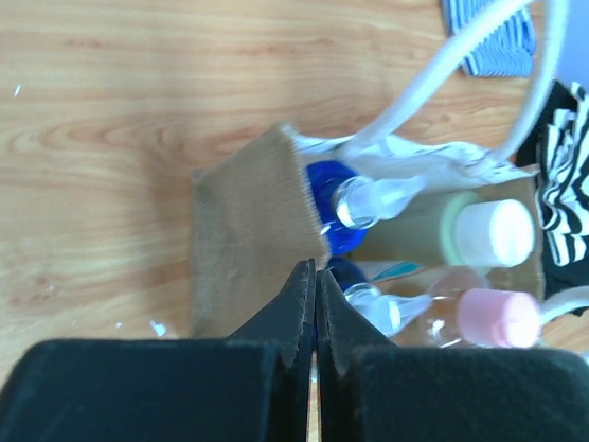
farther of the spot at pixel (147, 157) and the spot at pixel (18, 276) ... the spot at pixel (147, 157)
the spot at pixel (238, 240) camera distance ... 29 centimeters
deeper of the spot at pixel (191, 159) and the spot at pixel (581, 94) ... the spot at pixel (581, 94)
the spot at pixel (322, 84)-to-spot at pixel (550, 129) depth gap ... 11 centimeters
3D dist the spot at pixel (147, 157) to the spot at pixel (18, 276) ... 12 centimeters
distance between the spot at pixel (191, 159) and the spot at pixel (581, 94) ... 55 centimeters
